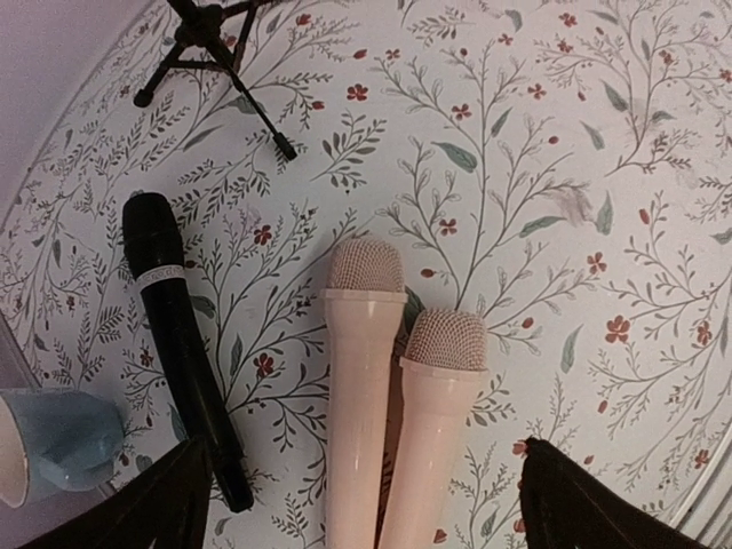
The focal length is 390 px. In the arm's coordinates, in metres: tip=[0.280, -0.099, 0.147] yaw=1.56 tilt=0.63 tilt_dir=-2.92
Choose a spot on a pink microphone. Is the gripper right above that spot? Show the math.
Pink microphone: at (364, 296)
Where the gripper would land: (399, 397)
Offset right in the picture ≈ -0.017 m
Offset up in the picture ≈ 0.055 m
Picture right, in the arm's axes = (cos(yaw), sin(yaw)) = (cos(1.56), sin(1.56)) = (0.011, 1.000)
Picture up, in the arm's axes = (-sin(yaw), cos(yaw)) = (-1.000, 0.011)
Move = offset right * picture right + offset up * picture up = -0.017 * (0.011, 1.000) + 0.055 * (-1.000, 0.011) = (-0.055, -0.016) m
Goal = tip + move = (0.280, -0.099) + (-0.055, -0.016) = (0.225, -0.115) m
Length of the move = sqrt((-0.055)^2 + (-0.016)^2) = 0.057 m
Lined up (within 0.02 m)? 0.057 >= 0.02, so no
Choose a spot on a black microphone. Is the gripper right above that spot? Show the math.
Black microphone: at (153, 243)
Where the gripper would land: (399, 397)
Offset right in the picture ≈ -0.165 m
Offset up in the picture ≈ 0.094 m
Picture right, in the arm's axes = (cos(yaw), sin(yaw)) = (cos(1.56), sin(1.56)) = (0.011, 1.000)
Picture up, in the arm's axes = (-sin(yaw), cos(yaw)) = (-1.000, 0.011)
Move = offset right * picture right + offset up * picture up = -0.165 * (0.011, 1.000) + 0.094 * (-1.000, 0.011) = (-0.096, -0.164) m
Goal = tip + move = (0.280, -0.099) + (-0.096, -0.164) = (0.184, -0.263) m
Length of the move = sqrt((-0.096)^2 + (-0.164)^2) = 0.190 m
Lined up (within 0.02 m)? 0.190 >= 0.02, so no
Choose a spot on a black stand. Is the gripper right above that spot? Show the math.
Black stand: at (199, 31)
Where the gripper would land: (399, 397)
Offset right in the picture ≈ -0.131 m
Offset up in the picture ≈ 0.242 m
Picture right, in the arm's axes = (cos(yaw), sin(yaw)) = (cos(1.56), sin(1.56)) = (0.011, 1.000)
Picture up, in the arm's axes = (-sin(yaw), cos(yaw)) = (-1.000, 0.011)
Move = offset right * picture right + offset up * picture up = -0.131 * (0.011, 1.000) + 0.242 * (-1.000, 0.011) = (-0.243, -0.128) m
Goal = tip + move = (0.280, -0.099) + (-0.243, -0.128) = (0.037, -0.227) m
Length of the move = sqrt((-0.243)^2 + (-0.128)^2) = 0.275 m
Lined up (within 0.02 m)? 0.275 >= 0.02, so no
